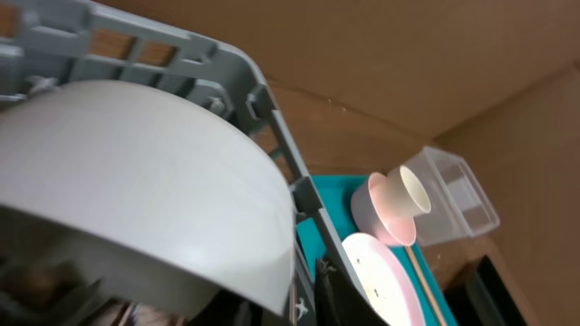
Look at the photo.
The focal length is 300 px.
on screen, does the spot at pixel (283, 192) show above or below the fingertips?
Above
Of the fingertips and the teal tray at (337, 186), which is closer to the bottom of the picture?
The fingertips
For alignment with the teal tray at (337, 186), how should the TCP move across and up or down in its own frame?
Right by 3 in, then down by 6 in
